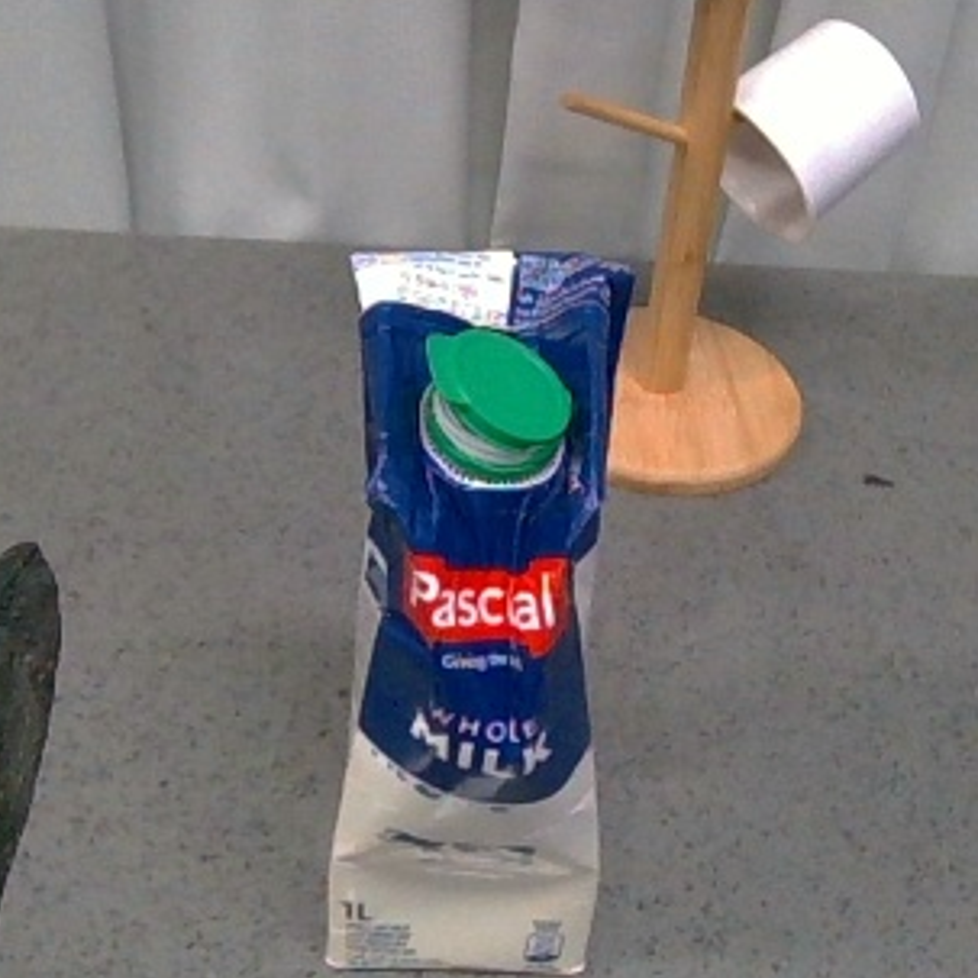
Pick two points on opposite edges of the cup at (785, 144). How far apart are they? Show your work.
Real size ≈ 8.7 cm
Edge pixels: (731, 199), (882, 48)
Size in pixels = sqrt((882 - 731)^2 + (199 - 48)^2) = 214 px
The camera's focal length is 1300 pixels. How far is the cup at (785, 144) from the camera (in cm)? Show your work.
Distance = focal length * real size / size in pixels = 1300 * 8.7 / 214 = 52.9 cm
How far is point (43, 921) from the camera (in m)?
0.371
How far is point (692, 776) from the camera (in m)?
0.427
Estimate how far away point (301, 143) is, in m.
0.683
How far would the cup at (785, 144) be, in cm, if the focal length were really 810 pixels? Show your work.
Distance = focal length * real size / size in pixels = 810 * 8.7 / 214 = 32.9 cm
